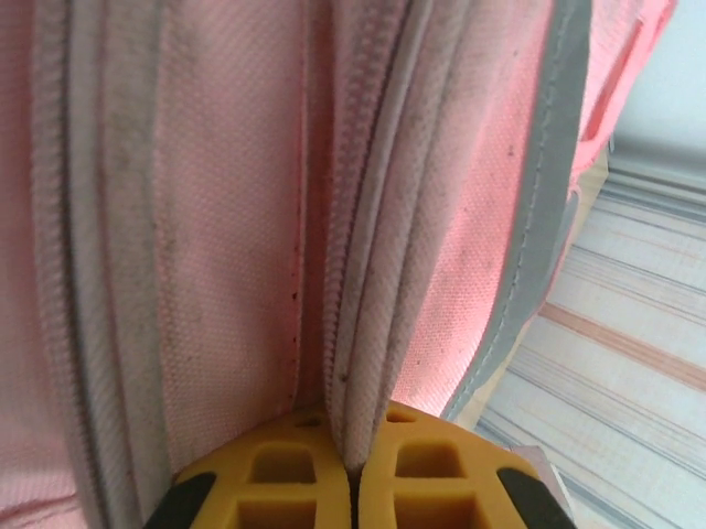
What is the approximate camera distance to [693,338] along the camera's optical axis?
0.62 meters

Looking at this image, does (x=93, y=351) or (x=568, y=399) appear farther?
(x=568, y=399)

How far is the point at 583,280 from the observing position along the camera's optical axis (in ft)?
2.37

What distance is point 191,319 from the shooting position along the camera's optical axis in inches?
2.47

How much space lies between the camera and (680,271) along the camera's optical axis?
2.147ft

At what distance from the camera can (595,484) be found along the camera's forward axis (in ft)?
2.08

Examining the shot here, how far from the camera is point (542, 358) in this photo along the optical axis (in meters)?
0.72

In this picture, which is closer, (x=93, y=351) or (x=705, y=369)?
(x=93, y=351)

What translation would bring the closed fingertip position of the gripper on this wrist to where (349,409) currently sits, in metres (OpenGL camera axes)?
(-0.002, 0.013, 0.028)

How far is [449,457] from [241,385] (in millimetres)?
36

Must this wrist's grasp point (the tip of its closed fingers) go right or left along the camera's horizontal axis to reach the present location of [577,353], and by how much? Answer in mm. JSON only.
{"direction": "right", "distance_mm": 368}

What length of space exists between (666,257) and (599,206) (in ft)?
0.43

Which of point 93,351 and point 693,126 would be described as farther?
point 693,126

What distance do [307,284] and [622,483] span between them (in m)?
0.75

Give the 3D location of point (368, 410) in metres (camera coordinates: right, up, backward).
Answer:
(0.003, -0.022, -0.065)

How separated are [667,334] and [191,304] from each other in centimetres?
77.1

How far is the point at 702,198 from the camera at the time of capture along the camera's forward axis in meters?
0.67

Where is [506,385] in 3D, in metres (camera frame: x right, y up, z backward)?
(0.269, -0.206, -0.735)

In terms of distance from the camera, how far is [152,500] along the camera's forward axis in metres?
0.06

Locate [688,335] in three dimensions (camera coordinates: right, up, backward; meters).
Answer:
(0.498, -0.104, -0.628)

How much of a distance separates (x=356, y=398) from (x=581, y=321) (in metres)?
0.75

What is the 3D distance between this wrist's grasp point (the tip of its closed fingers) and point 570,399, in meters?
0.71

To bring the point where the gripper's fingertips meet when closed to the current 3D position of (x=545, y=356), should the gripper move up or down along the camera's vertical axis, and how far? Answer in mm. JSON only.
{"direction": "down", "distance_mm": 119}

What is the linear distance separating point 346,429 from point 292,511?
0.044 ft

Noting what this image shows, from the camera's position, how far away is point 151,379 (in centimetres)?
6.0
